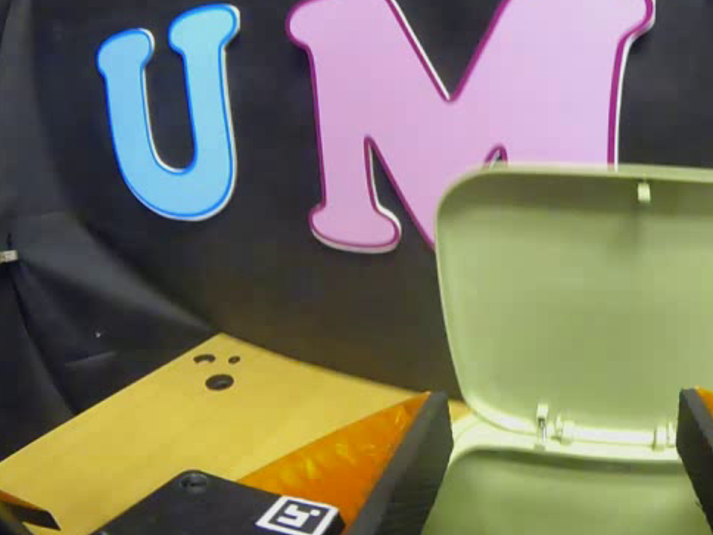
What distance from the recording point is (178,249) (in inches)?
30.16

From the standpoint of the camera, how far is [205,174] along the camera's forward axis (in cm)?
59.6

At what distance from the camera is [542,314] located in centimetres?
21.6

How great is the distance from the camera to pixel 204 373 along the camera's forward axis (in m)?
0.854

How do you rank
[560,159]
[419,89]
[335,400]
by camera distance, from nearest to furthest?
[560,159]
[419,89]
[335,400]

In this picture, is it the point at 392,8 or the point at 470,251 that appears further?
the point at 392,8

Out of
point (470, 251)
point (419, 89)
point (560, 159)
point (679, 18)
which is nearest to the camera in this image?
point (470, 251)

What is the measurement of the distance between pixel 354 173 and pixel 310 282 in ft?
0.667

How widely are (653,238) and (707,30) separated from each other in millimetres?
238

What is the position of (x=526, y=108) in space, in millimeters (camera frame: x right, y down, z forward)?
(134, -149, 349)

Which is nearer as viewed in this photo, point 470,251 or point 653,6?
point 470,251

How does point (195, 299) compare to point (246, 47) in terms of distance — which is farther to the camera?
point (195, 299)

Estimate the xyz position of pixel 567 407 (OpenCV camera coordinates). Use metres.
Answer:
(0.112, 0.095, 0.243)

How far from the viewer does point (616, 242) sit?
0.175 m

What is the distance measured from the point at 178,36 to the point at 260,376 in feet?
2.023

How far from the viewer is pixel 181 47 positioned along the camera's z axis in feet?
1.695

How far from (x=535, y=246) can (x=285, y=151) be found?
15.24 inches

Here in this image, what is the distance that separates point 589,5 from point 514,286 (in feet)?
0.860

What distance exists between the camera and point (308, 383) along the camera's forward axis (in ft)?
2.622

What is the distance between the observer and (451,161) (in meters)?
0.414

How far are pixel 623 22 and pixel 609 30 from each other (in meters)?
0.014

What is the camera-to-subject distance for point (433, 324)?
0.556m

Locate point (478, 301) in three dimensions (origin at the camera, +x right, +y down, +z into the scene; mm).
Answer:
(60, 19, 230)
